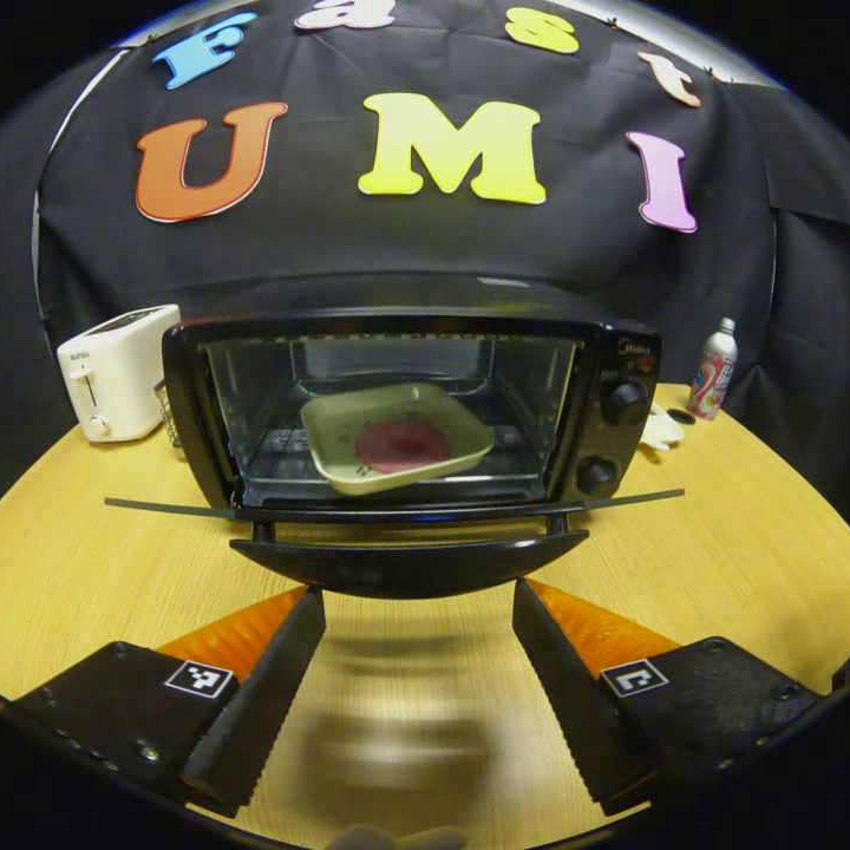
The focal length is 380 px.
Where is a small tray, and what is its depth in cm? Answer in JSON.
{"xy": [338, 414], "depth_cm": 33.3}
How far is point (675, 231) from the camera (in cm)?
57.2
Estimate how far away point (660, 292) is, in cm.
64.6
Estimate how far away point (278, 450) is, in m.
0.312
